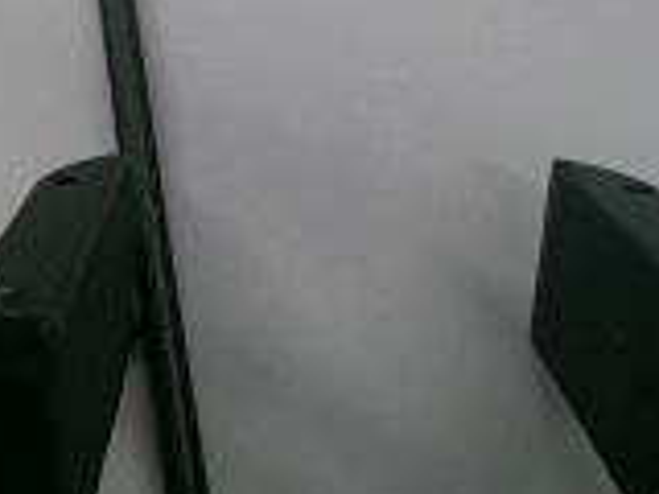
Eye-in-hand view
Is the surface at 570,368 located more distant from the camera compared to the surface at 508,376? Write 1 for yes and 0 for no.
0
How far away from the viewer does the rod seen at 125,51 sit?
About 123 millimeters.
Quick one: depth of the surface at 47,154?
About 118 millimeters.
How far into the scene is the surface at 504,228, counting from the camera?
About 123 millimeters.
